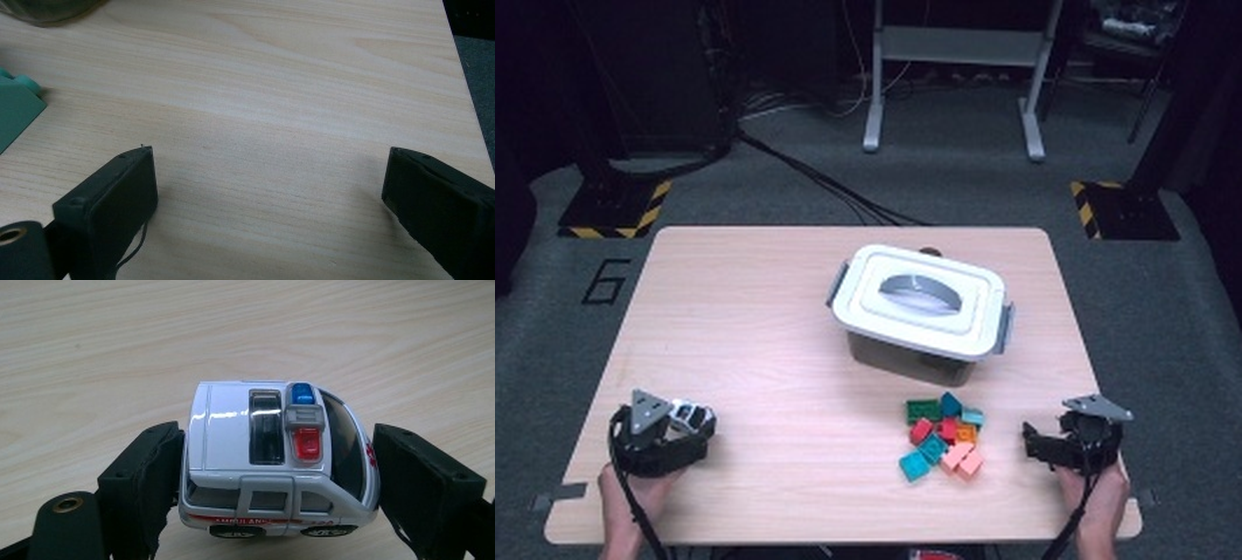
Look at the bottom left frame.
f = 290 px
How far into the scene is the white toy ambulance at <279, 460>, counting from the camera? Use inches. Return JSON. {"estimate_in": 2.9}
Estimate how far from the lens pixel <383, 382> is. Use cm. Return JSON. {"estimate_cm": 18.1}
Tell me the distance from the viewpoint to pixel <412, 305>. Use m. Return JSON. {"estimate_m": 0.225}
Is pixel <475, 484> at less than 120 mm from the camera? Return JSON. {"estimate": true}
